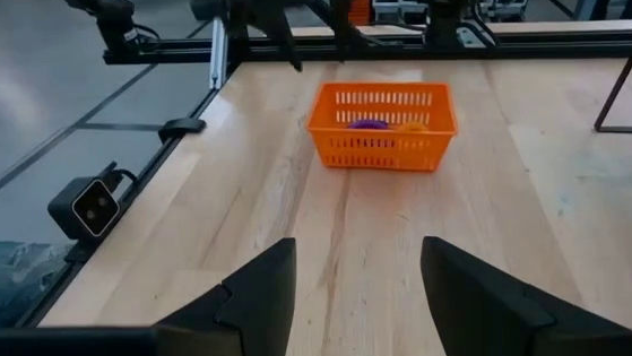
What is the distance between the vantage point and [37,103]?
102.75 inches

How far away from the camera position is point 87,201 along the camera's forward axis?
33.9 cm

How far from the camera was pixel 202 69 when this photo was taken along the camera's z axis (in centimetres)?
69.4

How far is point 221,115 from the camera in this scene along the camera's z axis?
53.6 cm

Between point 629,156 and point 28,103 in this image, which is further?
point 28,103

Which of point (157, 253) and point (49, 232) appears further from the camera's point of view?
point (49, 232)

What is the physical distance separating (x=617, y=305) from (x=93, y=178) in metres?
0.46

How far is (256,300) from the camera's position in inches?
2.63

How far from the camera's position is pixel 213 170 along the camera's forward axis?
17.08 inches

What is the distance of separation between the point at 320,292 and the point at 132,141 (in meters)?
2.12

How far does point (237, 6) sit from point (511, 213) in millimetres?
312

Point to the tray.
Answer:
(383, 127)

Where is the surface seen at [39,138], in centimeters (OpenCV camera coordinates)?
(-166.9, -23.7, 222.3)

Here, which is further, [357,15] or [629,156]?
[357,15]

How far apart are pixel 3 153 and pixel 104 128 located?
547 mm

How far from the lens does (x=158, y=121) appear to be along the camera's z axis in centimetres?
226.4

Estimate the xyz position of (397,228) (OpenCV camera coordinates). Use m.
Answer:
(0.076, 0.048, 0.339)

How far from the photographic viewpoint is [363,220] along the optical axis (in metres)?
0.35
